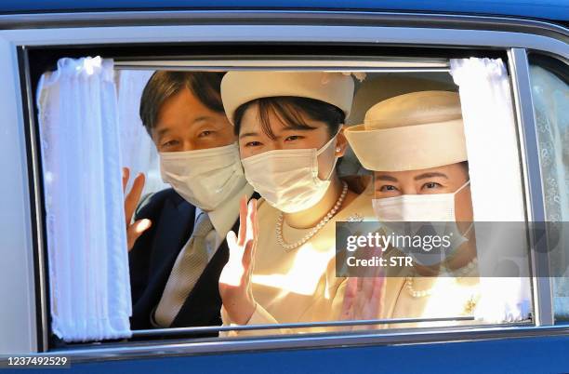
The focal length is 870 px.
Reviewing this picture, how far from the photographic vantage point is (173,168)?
2.83 m

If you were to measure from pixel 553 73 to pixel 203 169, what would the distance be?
114cm

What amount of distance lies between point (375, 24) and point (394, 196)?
2.02 feet

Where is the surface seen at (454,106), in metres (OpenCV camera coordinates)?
(0.50, -0.24, 2.58)

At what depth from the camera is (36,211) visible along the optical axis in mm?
2119

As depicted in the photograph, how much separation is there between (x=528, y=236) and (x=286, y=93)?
848mm

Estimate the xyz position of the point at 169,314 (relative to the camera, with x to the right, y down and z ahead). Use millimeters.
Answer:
(-349, 388, 2637)

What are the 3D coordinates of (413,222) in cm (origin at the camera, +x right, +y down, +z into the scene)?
(39, 11, 262)

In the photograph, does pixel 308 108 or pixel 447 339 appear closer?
pixel 447 339

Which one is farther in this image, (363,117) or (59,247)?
(363,117)

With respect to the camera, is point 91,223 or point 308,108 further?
point 308,108

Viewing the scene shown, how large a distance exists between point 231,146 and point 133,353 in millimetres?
899

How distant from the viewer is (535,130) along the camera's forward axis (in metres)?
2.35

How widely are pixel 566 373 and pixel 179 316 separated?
1.12 metres

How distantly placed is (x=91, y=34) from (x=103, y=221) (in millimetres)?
474

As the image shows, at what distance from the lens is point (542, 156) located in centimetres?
242

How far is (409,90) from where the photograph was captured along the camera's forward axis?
104 inches

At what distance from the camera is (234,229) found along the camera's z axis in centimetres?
283

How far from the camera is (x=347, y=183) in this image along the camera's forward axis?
280cm

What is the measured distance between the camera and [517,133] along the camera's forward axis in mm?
2357

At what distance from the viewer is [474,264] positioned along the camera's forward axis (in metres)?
2.50
